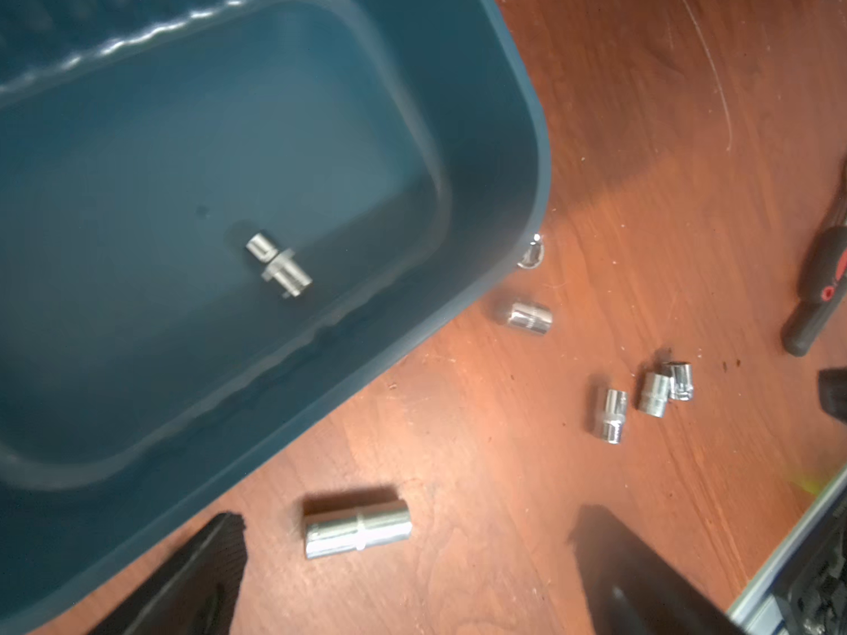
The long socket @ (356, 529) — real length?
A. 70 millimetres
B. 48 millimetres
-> B. 48 millimetres
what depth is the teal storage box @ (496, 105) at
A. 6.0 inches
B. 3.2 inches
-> A. 6.0 inches
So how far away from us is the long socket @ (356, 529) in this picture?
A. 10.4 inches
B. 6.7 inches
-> B. 6.7 inches
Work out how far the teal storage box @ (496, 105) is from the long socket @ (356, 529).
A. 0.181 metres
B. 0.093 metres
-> A. 0.181 metres
